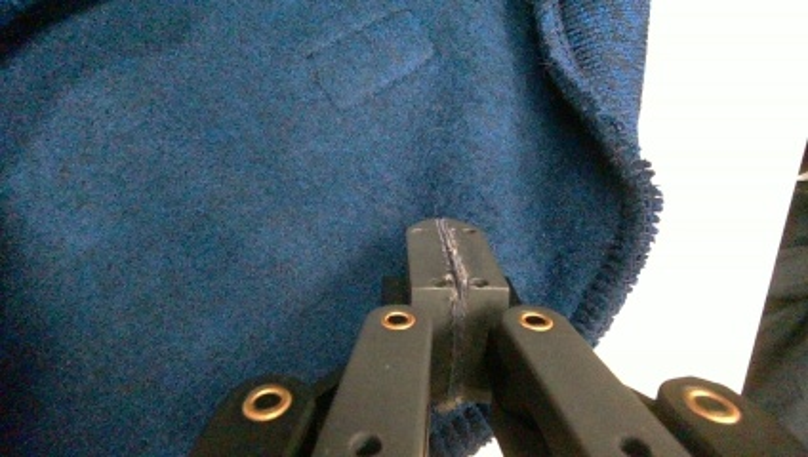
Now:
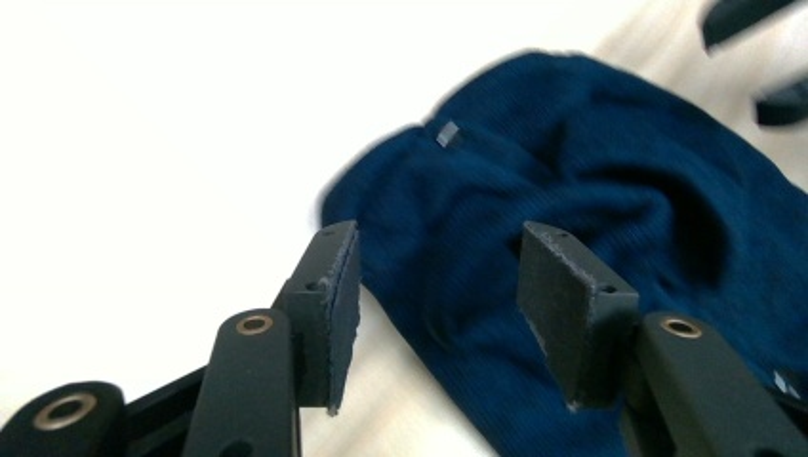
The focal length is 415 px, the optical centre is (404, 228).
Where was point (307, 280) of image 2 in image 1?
on the gripper
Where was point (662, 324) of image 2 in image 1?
on the gripper
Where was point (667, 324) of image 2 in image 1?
on the gripper
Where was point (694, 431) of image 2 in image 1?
on the gripper
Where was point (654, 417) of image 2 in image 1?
on the gripper
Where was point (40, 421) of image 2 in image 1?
on the gripper
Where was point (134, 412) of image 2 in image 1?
on the gripper
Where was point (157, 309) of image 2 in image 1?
out of view
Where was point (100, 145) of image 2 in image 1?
out of view
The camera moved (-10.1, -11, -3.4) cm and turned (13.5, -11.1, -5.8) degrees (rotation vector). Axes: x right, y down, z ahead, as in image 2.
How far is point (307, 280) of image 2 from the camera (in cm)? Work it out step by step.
Match in image 1: it moves with the camera, so can't triangulate
Depth: about 7.6 cm
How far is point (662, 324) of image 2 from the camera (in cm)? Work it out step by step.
Match in image 1: it moves with the camera, so can't triangulate
Depth: about 6.7 cm
